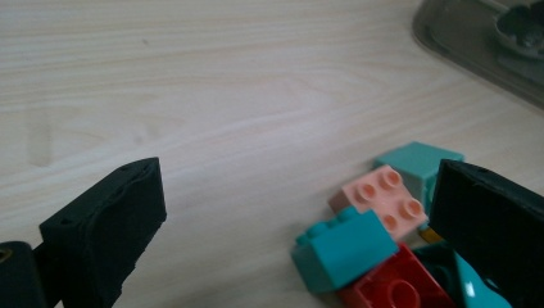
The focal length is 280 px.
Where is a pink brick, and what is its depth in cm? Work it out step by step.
Location: (381, 195)
Edge pixels: (357, 180), (400, 239)
Size in the image = sqrt((400 - 357)**2 + (239 - 180)**2) = 73 px
True size ~ 3.1 cm
Distance from the camera = focal length * true size / size in the image = 280 * 3.1 / 73 = 11.9 cm
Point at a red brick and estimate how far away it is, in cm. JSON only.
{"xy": [394, 289], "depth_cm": 11.4}
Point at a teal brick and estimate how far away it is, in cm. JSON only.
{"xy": [344, 250], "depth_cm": 10.7}
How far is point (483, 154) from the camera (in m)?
0.184
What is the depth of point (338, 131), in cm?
17.1
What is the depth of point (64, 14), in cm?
17.8
